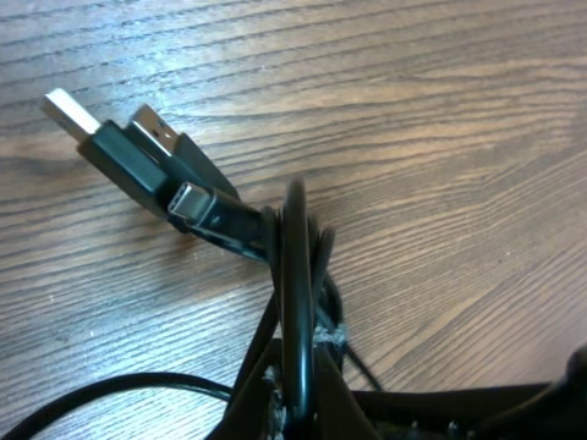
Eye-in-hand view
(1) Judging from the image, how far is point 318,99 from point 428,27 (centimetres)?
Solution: 8.4 centimetres
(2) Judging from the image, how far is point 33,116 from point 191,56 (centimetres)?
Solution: 6.4 centimetres
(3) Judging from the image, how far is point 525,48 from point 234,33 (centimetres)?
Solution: 21.0 centimetres
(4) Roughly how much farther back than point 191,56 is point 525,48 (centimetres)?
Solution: 9.9 centimetres
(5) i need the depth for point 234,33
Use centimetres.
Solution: 17.3 centimetres
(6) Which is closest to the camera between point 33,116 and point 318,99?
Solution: point 33,116
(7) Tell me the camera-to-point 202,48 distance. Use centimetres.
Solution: 16.8 centimetres
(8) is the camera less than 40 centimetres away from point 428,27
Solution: yes
